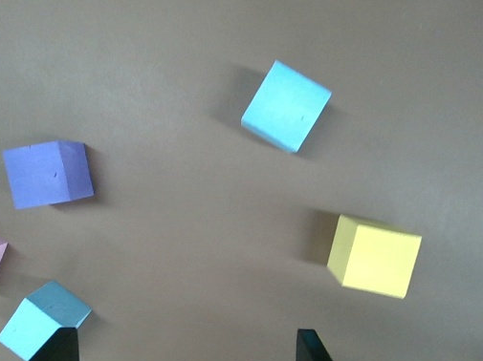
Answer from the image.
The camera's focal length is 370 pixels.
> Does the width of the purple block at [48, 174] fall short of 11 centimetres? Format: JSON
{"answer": true}
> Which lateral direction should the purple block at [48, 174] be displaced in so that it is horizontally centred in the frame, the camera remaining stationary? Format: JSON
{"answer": "right"}
